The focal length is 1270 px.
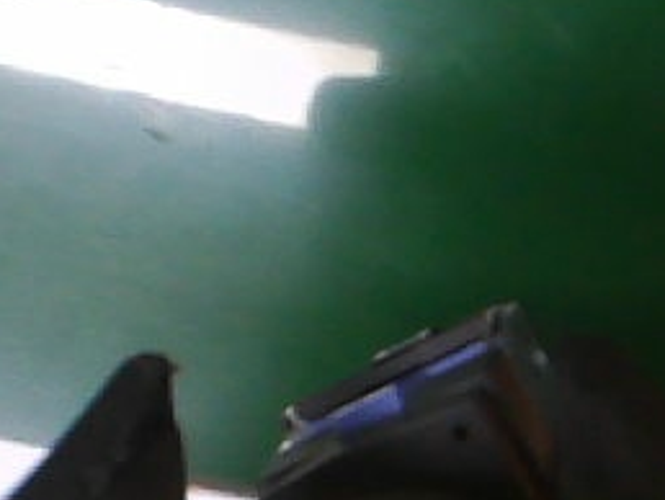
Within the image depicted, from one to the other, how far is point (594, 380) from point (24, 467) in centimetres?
22.4

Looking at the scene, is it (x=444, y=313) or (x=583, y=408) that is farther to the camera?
(x=444, y=313)

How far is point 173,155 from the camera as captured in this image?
0.733 ft

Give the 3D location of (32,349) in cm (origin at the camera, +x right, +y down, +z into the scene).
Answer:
(-5.3, 1.7, 22.9)

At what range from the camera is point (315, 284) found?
22.4cm

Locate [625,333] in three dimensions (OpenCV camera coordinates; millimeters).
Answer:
(50, 14, 222)

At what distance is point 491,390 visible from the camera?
4.72 inches

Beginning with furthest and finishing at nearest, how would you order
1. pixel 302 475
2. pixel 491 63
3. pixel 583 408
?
pixel 491 63 → pixel 302 475 → pixel 583 408

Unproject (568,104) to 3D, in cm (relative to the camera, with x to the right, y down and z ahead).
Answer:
(4.1, -2.5, 21.7)

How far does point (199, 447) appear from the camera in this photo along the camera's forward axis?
0.753ft

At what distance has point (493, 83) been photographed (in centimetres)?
21.8

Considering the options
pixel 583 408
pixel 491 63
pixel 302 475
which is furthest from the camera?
pixel 491 63

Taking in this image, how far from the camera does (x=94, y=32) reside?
0.727 ft

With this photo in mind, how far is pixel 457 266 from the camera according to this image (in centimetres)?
22.2

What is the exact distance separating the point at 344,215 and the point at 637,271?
0.052 meters

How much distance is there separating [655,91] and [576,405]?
0.125 meters

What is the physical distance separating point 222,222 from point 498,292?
0.163 ft

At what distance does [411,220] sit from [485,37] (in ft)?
0.113

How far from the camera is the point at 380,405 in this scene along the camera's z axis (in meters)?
0.130

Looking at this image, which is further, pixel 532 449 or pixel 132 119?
pixel 132 119

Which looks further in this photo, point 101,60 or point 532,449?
point 101,60

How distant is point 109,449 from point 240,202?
0.129m

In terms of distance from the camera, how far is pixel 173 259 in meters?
0.226
